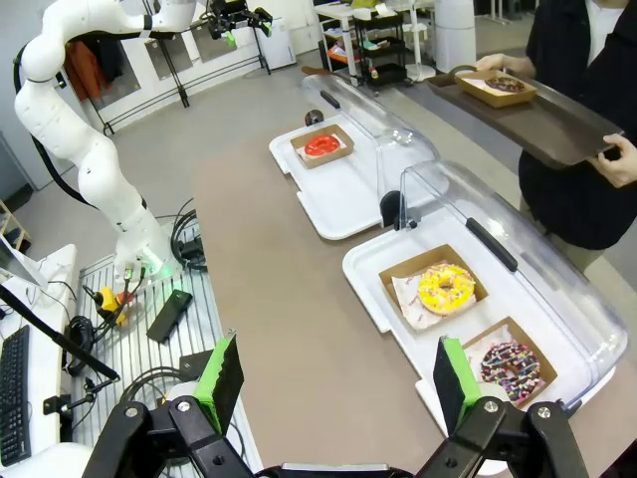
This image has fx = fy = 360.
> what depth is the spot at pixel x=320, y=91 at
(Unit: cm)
80.7
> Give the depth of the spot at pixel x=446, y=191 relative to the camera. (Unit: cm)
52.8
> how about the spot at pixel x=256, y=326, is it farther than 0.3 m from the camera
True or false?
true
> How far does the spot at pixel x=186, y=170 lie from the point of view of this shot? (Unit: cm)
281.2
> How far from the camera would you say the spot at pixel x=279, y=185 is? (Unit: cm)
88.7
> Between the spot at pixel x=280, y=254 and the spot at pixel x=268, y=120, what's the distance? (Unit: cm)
265.2
